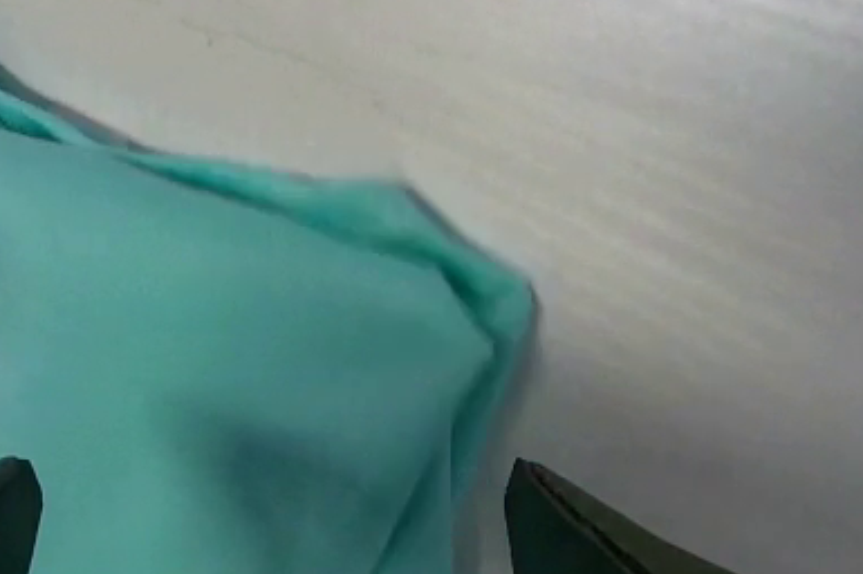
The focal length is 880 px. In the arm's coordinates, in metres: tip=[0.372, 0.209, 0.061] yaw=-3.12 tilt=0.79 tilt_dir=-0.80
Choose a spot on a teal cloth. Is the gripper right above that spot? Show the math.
Teal cloth: at (245, 368)
Going straight down, the gripper lands at: (364, 425)
Offset right in the image ~ -0.026 m
Offset up in the image ~ 0.009 m
Image right, in the arm's axes = (cos(yaw), sin(yaw)) = (cos(-3.12), sin(-3.12)) = (-1.000, -0.022)
Image up, in the arm's axes = (-sin(yaw), cos(yaw)) = (0.022, -1.000)
Move = offset right * image right + offset up * image up = -0.026 * (-1.000, -0.022) + 0.009 * (0.022, -1.000) = (0.026, -0.008) m
New position = tip + move = (0.372, 0.209) + (0.026, -0.008) = (0.398, 0.201) m
Distance to move = sqrt(0.026**2 + (-0.008)**2) = 0.027 m
Lined up (within 0.02 m)? 0.027 >= 0.02, so no
